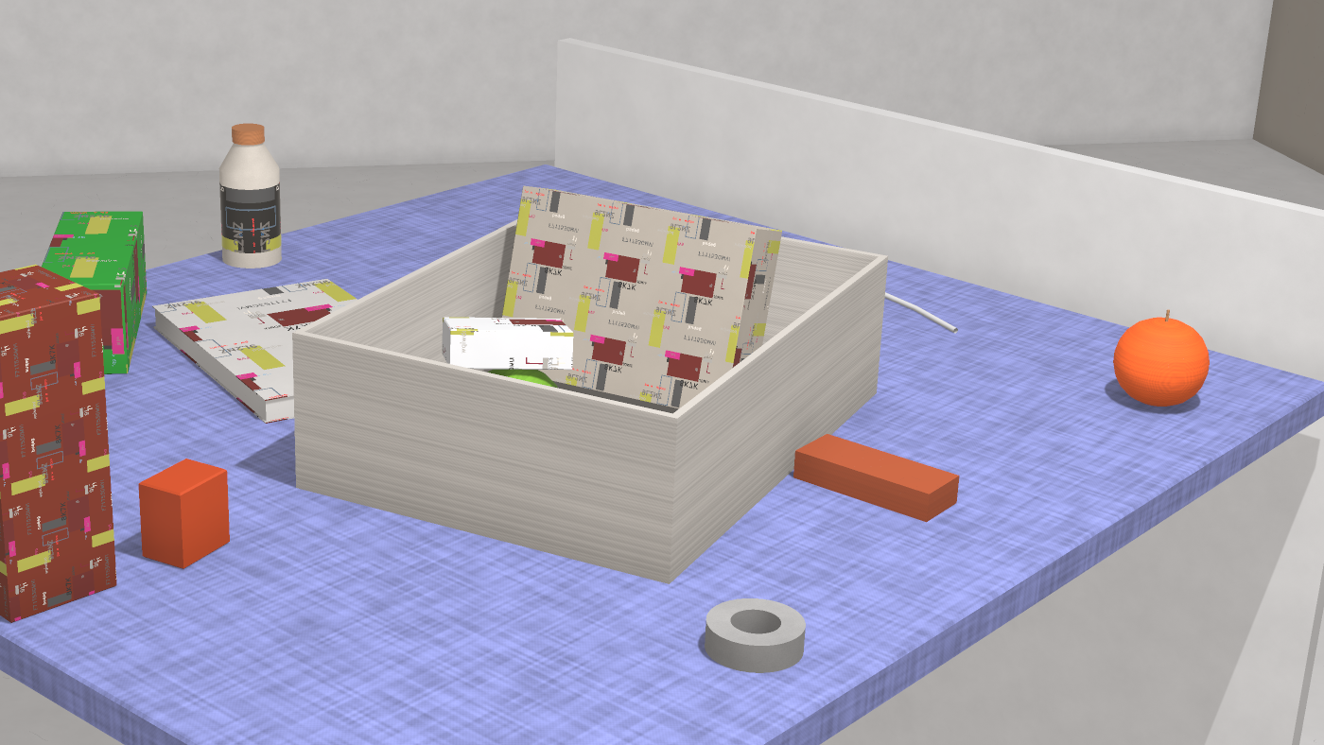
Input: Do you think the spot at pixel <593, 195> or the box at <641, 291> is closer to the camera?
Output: That would be the box at <641, 291>.
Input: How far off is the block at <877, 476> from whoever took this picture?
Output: Close to 1.51 metres.
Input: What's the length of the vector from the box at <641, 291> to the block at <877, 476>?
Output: I'd say 0.25 metres.
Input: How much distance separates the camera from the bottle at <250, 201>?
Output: 1.93 metres or so.
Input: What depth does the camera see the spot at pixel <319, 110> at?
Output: Depth: 4.61 metres.
